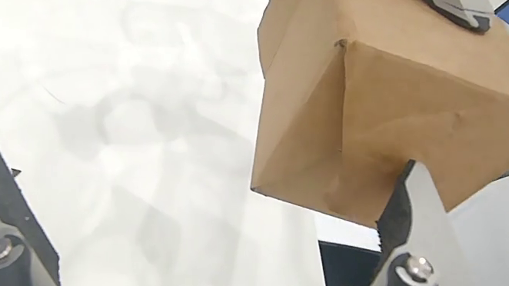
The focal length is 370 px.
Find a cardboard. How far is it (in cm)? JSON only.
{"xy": [374, 81], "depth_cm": 10.6}
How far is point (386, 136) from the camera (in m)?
0.116
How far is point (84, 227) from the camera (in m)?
0.295
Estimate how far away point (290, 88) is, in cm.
13.8
